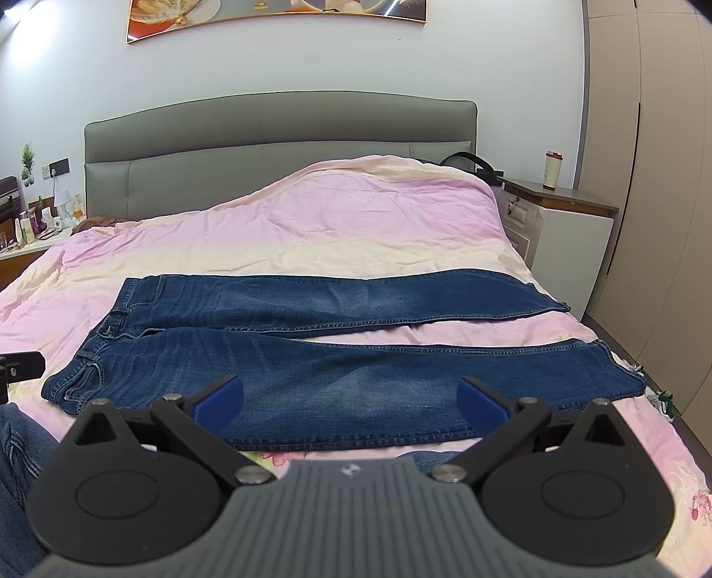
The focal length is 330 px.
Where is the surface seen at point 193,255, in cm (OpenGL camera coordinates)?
(-45.0, 12.3, -84.6)

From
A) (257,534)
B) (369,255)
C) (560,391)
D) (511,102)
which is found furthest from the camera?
(511,102)

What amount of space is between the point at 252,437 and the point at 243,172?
46.72 inches

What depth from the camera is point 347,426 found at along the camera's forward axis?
41.3cm

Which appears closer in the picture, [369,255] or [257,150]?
[369,255]

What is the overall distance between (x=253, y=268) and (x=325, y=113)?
2.880 feet

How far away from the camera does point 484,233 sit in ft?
3.187

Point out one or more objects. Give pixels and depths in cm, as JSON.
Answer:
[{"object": "wrinkled pink duvet", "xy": [338, 222], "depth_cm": 98.6}]

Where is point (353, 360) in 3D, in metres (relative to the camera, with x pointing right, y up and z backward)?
(-0.001, -0.097, -0.525)

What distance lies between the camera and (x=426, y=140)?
52.59 inches

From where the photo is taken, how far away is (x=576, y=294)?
59.94 inches

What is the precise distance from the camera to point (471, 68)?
130.1cm

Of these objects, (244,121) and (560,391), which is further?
(244,121)

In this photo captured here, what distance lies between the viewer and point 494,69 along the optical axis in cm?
130.5

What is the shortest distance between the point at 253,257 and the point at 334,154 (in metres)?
0.703

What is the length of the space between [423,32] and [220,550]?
1814 millimetres

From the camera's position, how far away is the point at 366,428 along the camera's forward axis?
411 mm

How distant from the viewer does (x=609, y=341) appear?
1457 mm
